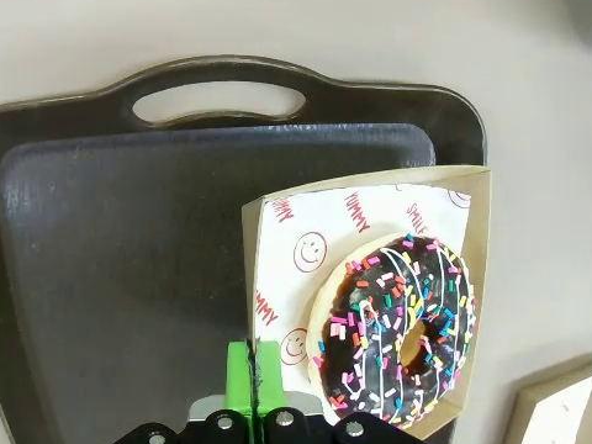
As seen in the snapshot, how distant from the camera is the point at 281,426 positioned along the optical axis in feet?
0.312

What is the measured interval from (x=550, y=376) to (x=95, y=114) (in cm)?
40.5

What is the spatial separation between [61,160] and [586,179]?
14.56 inches

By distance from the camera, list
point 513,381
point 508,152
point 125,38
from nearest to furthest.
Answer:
point 125,38 < point 508,152 < point 513,381

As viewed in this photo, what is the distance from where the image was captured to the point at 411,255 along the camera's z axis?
0.183 meters

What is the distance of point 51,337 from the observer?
0.747ft

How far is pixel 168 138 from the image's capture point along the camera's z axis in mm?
225

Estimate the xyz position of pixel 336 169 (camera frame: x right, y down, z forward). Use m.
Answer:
(0.023, -0.029, 0.249)

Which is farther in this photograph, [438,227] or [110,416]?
[110,416]

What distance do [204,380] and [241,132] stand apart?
0.147 meters

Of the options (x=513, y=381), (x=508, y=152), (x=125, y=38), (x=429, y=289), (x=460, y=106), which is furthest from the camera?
(x=513, y=381)

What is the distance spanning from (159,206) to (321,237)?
10.1 centimetres

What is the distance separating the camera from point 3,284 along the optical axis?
213 mm

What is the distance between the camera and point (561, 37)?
0.912ft

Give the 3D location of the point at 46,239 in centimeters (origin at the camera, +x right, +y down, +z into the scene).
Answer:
(-13.6, 0.9, 21.8)

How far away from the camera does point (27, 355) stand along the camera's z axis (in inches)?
8.89

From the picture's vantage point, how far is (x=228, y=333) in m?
0.252

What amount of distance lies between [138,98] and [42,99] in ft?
0.162

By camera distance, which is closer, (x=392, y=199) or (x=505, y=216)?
(x=392, y=199)

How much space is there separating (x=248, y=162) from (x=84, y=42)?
4.35 inches

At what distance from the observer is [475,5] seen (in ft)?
0.841

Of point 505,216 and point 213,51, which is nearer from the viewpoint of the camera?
point 213,51

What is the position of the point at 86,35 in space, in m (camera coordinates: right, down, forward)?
(-0.109, -0.099, 0.204)
